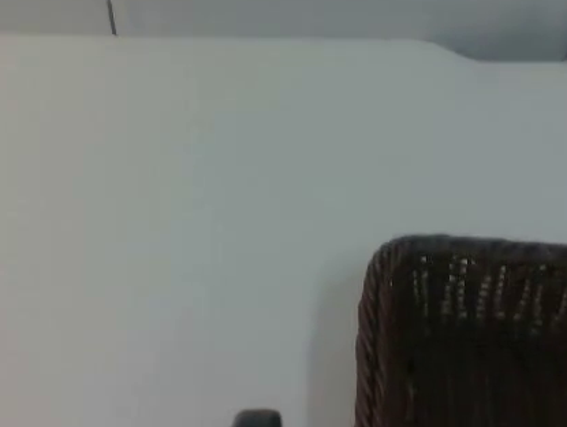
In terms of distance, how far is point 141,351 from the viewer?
524mm

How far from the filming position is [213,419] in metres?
0.50

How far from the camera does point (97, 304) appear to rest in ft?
1.78

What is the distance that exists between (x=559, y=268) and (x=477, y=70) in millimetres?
255

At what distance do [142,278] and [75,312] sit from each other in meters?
0.05

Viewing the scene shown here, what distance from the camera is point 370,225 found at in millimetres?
596

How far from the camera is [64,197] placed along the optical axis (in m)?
0.60

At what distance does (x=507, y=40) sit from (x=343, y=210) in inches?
9.97

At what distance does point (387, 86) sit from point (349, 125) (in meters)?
0.06

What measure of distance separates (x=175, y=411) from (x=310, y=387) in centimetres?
8.3

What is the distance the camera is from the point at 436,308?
52.8 cm

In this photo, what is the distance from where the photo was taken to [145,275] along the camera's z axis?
1.837 ft

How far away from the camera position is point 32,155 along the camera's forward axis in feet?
2.04

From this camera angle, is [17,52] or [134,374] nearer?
[134,374]

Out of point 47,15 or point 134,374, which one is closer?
point 134,374

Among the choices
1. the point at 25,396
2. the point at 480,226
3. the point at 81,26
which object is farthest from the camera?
the point at 81,26

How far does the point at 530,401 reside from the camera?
503mm

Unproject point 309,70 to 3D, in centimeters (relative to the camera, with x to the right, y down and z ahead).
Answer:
(2.2, -11.8, 69.8)

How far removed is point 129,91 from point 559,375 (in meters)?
0.39

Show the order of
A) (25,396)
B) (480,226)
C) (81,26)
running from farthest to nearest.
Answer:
(81,26) → (480,226) → (25,396)

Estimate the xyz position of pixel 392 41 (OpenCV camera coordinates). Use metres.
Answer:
(0.095, -0.148, 0.727)

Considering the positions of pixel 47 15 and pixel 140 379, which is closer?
pixel 140 379

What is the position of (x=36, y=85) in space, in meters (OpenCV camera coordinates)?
(-0.194, -0.100, 0.671)
